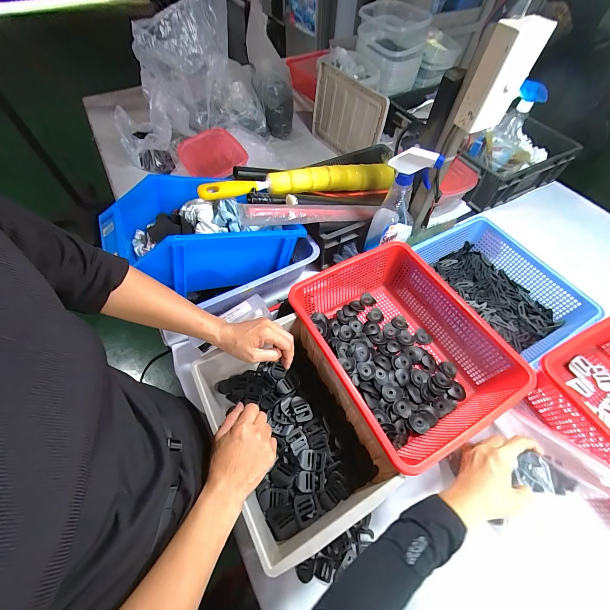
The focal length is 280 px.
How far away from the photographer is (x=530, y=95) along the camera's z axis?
0.72m

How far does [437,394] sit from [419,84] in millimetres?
1149

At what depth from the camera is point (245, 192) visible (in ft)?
1.92

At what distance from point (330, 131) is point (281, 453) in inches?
43.65

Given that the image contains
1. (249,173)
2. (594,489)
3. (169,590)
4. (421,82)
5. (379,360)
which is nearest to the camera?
(169,590)

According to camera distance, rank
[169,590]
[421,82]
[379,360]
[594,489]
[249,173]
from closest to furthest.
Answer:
[169,590]
[594,489]
[379,360]
[249,173]
[421,82]

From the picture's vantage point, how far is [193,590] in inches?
10.23

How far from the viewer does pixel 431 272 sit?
56.1cm

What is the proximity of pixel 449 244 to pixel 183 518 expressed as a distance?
2.288 feet

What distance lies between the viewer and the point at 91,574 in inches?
8.65

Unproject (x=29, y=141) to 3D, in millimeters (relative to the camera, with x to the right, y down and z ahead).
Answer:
(-1420, -841, 1466)

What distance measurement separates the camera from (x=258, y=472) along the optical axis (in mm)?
350

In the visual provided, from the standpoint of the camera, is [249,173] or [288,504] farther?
[249,173]

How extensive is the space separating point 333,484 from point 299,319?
259 millimetres

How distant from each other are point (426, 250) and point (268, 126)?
75.4 centimetres

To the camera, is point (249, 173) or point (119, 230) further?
point (249, 173)

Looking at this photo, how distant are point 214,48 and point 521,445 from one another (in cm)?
109.1

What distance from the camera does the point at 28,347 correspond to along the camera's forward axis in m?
0.18

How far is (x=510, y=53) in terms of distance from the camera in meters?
0.37

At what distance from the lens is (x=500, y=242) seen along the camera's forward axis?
65.6 cm

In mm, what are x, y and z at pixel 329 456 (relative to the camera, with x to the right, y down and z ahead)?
(39, 242, 455)

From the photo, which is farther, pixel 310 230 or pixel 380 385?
pixel 310 230

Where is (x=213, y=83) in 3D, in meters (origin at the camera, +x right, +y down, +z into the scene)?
(-0.258, -0.628, 0.806)
